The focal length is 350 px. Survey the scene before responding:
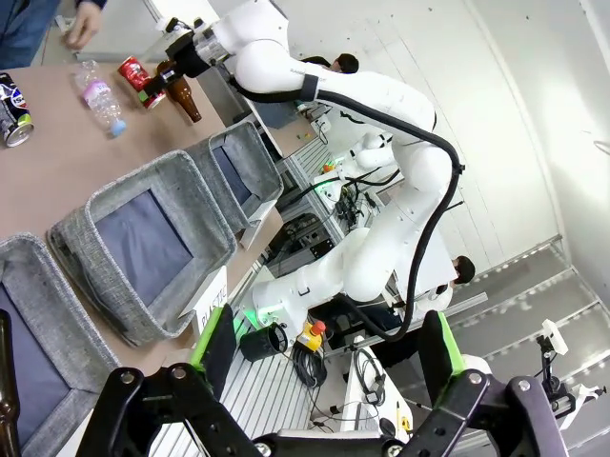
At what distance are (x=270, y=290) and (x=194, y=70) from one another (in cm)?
62.4

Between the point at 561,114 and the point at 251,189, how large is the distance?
2572 mm

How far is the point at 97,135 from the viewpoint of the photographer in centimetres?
55.0

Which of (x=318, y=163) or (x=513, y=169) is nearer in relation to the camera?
(x=318, y=163)

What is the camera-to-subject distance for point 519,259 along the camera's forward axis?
10.635 feet

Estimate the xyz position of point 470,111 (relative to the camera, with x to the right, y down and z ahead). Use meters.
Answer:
(1.516, -1.122, 2.803)

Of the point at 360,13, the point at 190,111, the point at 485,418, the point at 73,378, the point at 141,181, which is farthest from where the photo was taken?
the point at 360,13

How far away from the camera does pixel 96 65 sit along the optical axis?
60.0cm

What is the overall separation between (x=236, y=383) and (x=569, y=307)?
2.999 m

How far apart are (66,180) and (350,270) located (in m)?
0.674

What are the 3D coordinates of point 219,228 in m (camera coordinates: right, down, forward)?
(-0.164, -0.011, 0.645)

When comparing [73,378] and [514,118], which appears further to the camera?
[514,118]

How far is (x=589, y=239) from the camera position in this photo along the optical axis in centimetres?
230.7

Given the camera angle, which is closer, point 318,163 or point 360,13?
point 318,163

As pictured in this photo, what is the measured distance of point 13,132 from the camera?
35.2 cm

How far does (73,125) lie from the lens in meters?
0.502

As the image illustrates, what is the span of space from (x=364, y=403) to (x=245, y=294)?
53.9 centimetres

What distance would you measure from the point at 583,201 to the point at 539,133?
762 mm

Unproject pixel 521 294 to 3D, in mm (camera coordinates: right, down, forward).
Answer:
(2106, 596, 2881)

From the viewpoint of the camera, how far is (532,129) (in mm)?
2671

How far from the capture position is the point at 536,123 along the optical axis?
2.573m

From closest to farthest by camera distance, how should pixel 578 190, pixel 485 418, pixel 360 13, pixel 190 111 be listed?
pixel 485 418 → pixel 190 111 → pixel 578 190 → pixel 360 13

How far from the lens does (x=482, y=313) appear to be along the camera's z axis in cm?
299.7
